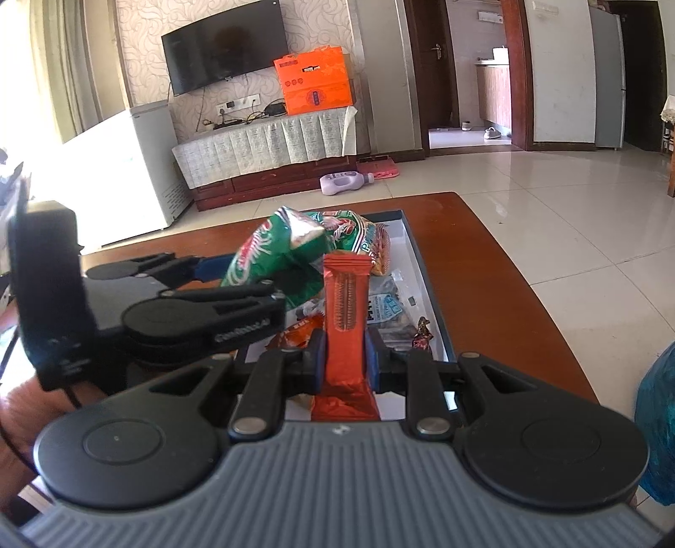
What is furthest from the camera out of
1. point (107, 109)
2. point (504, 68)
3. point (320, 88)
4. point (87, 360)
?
point (504, 68)

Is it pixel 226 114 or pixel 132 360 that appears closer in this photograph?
pixel 132 360

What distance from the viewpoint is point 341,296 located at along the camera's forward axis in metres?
0.14

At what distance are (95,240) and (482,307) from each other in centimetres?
255.4

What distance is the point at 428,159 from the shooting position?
2.20 meters

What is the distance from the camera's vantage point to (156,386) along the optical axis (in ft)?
0.21

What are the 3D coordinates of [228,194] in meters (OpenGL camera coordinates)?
(-0.779, 0.442, -1.969)

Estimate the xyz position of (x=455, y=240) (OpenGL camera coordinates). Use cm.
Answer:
(15.2, 2.7, -40.8)

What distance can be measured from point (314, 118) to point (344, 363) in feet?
5.91

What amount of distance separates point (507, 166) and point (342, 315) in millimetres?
2208

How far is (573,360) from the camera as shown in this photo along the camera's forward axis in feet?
0.70

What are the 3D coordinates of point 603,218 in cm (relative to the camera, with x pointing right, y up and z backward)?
(131.8, 21.2, -116.7)

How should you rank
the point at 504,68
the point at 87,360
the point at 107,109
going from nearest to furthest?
the point at 87,360
the point at 107,109
the point at 504,68

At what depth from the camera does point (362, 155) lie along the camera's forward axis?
7.194ft

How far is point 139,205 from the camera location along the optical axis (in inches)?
67.34

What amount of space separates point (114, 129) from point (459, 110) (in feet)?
10.89

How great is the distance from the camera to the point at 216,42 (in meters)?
1.64

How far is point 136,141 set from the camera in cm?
147.8

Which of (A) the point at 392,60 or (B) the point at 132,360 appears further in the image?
(A) the point at 392,60

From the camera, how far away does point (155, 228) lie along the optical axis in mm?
1821

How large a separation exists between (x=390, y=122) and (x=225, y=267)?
2.12 metres

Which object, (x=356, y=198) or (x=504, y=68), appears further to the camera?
(x=504, y=68)

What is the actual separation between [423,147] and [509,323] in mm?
2146
